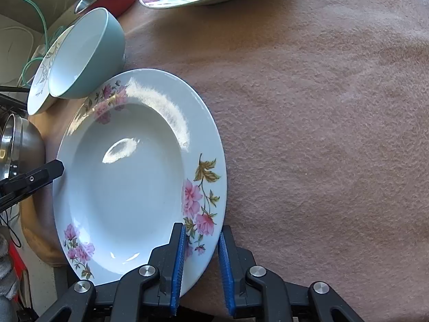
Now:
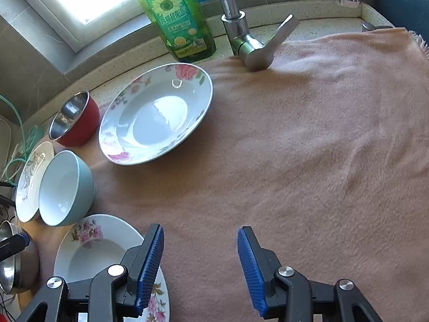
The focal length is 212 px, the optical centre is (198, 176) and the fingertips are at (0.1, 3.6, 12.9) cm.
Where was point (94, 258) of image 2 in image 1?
[112, 133]
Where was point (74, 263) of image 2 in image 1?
[84, 144]
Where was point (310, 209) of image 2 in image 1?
[419, 100]
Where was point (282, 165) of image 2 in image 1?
[385, 40]
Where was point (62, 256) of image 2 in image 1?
[69, 140]
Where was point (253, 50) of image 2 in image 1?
out of view
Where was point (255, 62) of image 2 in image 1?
out of view
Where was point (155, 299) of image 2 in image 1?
[200, 190]
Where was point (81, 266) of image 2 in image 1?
[93, 146]
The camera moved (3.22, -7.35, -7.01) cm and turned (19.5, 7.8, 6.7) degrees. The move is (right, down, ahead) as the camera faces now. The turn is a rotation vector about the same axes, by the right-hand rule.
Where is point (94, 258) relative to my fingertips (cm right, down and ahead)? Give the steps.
Match in image 1: (112, 133)
Lens distortion: too large to triangulate
Estimated depth ≈ 24.1 cm
Right of the camera ≈ -13.8 cm
Down from the camera ≈ 10.9 cm
From the fingertips = (right, down, depth) - fingertips = (-13.8, 10.9, 24.1) - (0.1, 3.6, 12.9) = (-13.9, 7.3, 11.2) cm
Between the fingers? no
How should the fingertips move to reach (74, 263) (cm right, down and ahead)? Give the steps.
Match in image 1: (84, 144)
Lens distortion: too large to triangulate
Estimated depth ≈ 23.7 cm
Right of the camera ≈ -17.1 cm
Down from the camera ≈ 12.0 cm
From the fingertips = (right, down, depth) - fingertips = (-17.1, 12.0, 23.7) - (0.1, 3.6, 12.9) = (-17.2, 8.4, 10.8) cm
Between the fingers? no
